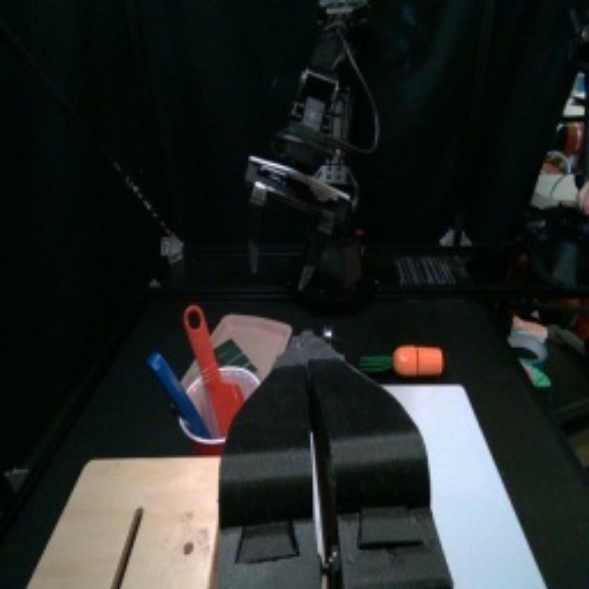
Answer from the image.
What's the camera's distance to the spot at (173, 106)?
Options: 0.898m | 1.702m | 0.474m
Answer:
0.898m
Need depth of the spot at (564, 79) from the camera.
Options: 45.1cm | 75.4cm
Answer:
75.4cm
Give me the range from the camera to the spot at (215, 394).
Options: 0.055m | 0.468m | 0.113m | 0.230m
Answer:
0.468m
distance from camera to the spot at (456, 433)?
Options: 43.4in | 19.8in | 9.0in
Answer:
19.8in
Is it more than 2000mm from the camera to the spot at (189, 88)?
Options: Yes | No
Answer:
No
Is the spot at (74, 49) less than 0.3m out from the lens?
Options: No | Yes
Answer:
No
